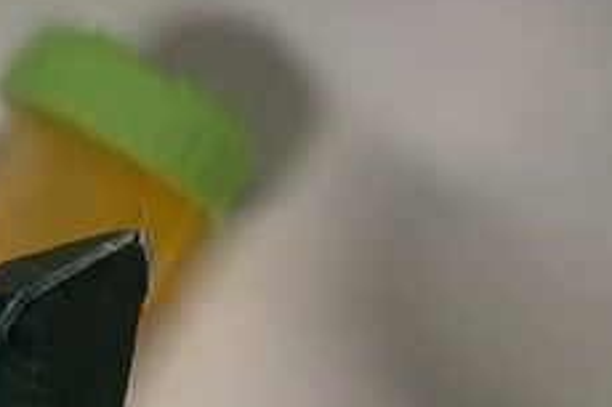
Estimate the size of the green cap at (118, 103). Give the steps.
True size ≈ 3.5 cm
Endpoints: (21, 48), (248, 177)
Apparent size = √((248 - 21)² + (177 - 48)²) = 261 px
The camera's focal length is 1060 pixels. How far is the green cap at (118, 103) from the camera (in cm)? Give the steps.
Depth = focal length × true size / apparent size = 1060 × 3.5 / 261 = 14.2 cm
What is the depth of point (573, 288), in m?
0.15
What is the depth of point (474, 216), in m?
0.15
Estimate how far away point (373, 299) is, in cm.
15.2
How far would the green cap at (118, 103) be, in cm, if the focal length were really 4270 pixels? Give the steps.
Depth = focal length × true size / apparent size = 4270 × 3.5 / 261 = 57.3 cm
